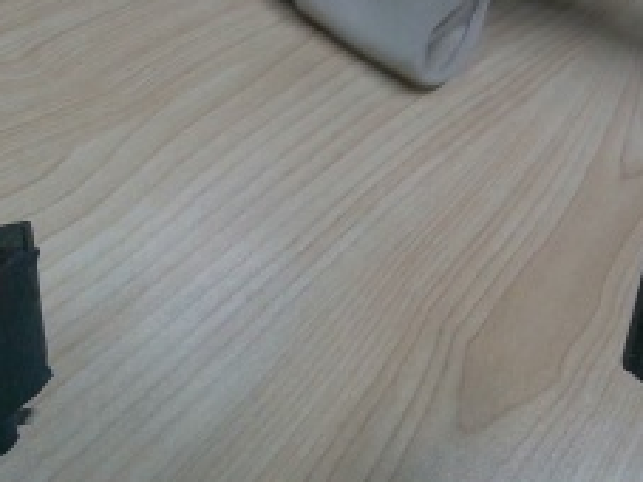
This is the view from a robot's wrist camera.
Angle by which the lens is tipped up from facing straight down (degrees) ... 42
